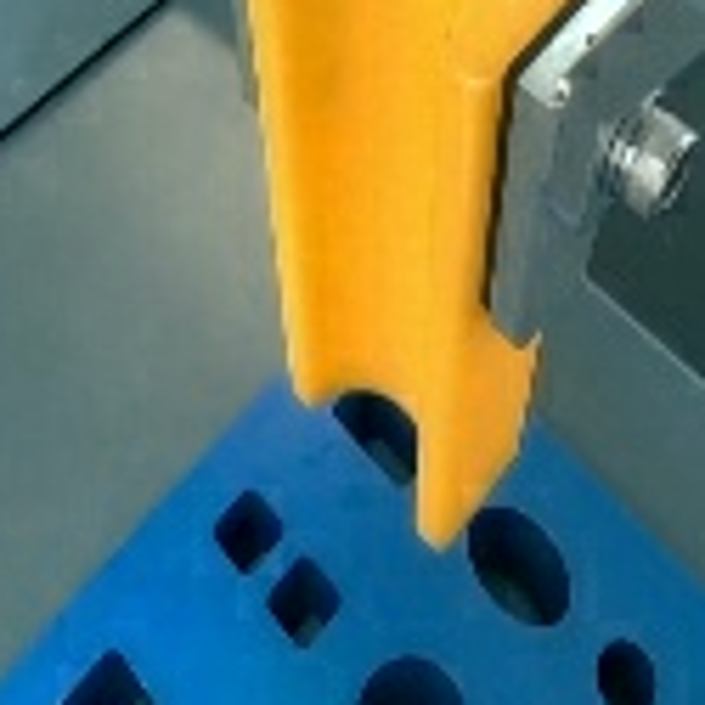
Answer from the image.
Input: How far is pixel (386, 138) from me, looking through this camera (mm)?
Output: 145
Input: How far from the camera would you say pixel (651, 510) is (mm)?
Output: 414
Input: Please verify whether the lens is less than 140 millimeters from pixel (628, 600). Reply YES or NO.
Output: NO
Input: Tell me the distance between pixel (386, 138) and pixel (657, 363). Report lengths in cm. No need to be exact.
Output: 34
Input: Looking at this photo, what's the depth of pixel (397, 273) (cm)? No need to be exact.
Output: 16
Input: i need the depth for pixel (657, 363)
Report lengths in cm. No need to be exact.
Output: 45
